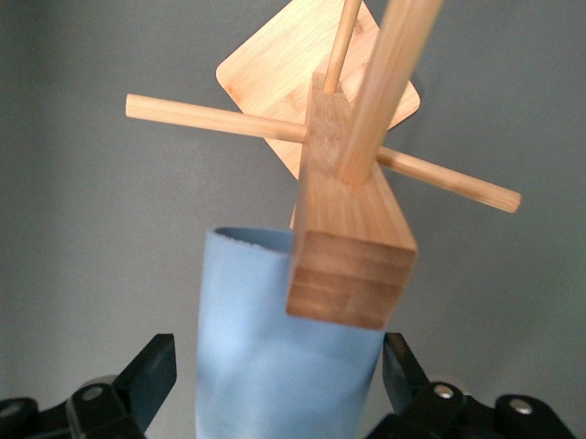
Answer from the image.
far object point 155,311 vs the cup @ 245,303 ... Point 155,311
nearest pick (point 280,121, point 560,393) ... Point 280,121
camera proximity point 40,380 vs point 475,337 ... Point 475,337
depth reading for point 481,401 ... 60 cm
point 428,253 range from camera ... 47 cm
